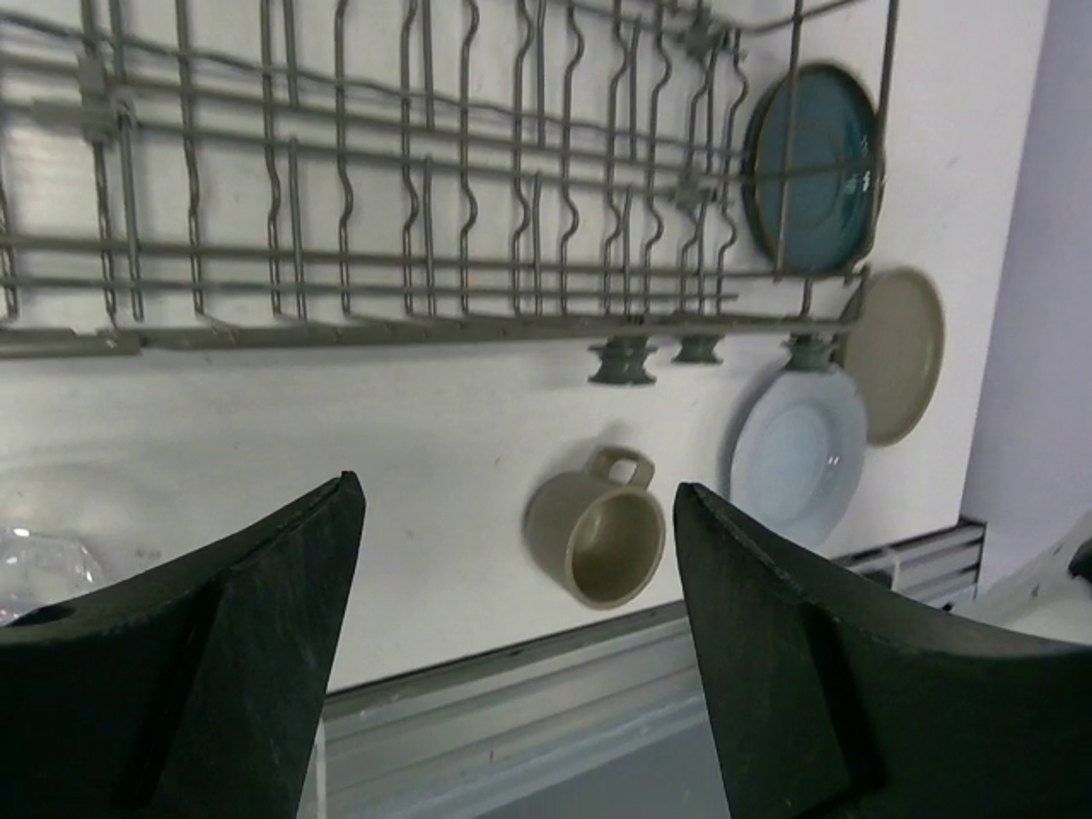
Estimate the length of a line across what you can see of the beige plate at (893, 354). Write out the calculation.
True span ≈ 12.6 cm
Opposite edges: (868, 422), (919, 272)
Span in the image = √((919 - 868)² + (422 - 272)²) = 158 px
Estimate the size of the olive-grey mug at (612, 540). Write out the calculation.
True span ≈ 7.4 cm
Opposite edges: (569, 471), (642, 589)
Span in the image = √((642 - 569)² + (589 - 471)²) = 139 px
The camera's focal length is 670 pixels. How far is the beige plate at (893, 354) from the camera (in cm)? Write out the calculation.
Depth = focal length · true span / span in the image = 670 · 12.6 / 158 = 53.4 cm
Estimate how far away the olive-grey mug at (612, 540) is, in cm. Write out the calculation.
Depth = focal length · true span / span in the image = 670 · 7.4 / 139 = 35.7 cm
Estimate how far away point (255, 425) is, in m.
0.287
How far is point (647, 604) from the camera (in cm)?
44.1
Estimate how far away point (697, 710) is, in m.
0.489
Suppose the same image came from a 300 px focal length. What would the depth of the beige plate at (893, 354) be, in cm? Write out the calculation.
Depth = focal length · true span / span in the image = 300 · 12.6 / 158 = 23.9 cm
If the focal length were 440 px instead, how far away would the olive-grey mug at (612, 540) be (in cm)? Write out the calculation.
Depth = focal length · true span / span in the image = 440 · 7.4 / 139 = 23.4 cm
